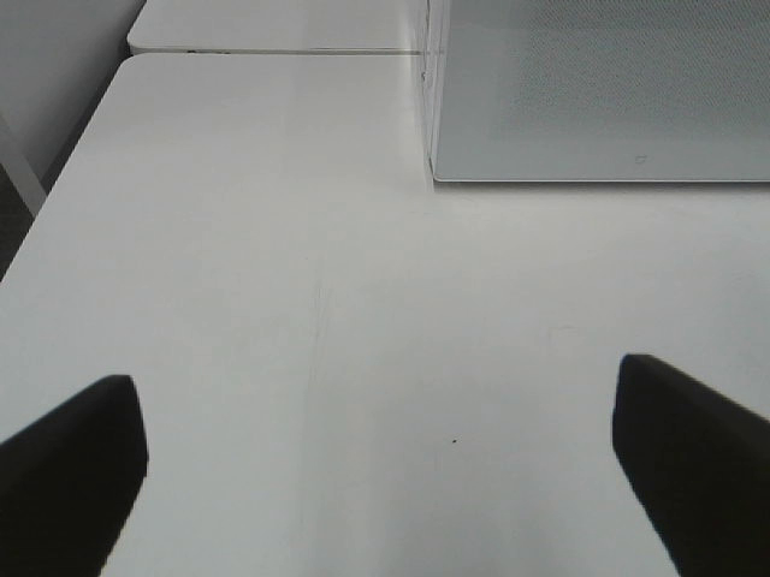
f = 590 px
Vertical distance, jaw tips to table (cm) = 24.1
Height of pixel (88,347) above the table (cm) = 0.0
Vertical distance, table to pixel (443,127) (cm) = 7.2
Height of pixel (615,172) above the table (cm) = 2.4
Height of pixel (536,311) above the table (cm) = 0.0
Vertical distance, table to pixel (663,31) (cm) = 14.9
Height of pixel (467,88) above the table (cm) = 10.9
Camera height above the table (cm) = 35.3
